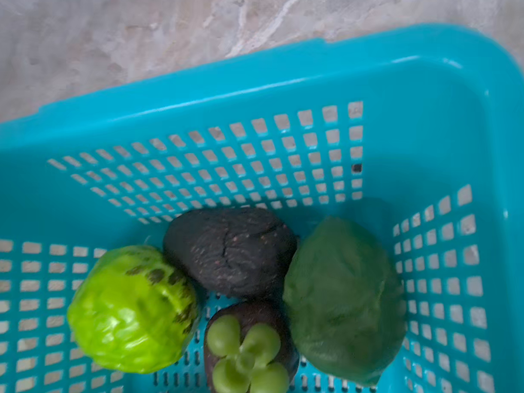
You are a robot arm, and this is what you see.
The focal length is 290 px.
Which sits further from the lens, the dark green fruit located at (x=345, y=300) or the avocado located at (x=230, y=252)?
the avocado

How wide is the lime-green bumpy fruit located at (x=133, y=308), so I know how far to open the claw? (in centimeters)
6.8cm

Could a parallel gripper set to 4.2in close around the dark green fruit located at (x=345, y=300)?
yep

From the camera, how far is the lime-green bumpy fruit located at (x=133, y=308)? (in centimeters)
16.0cm

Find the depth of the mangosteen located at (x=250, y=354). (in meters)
0.153m

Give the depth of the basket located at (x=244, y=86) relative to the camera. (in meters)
0.114m

